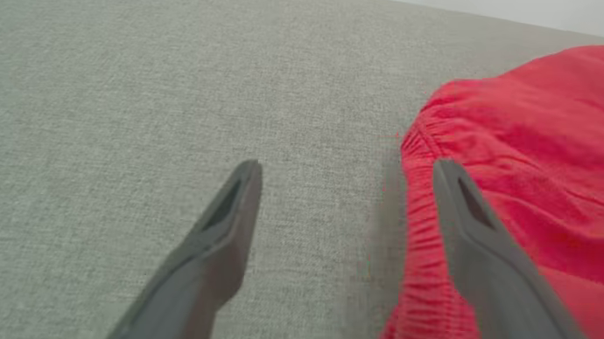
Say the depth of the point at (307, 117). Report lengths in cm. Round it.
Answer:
24 centimeters
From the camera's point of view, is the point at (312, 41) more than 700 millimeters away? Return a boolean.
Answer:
False
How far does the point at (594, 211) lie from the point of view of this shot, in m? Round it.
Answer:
0.17 meters
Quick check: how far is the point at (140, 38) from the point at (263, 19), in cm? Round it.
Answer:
9 centimeters
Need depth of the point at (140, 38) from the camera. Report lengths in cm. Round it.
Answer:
29 centimeters
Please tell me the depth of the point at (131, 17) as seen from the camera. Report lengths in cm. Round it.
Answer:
31 centimeters
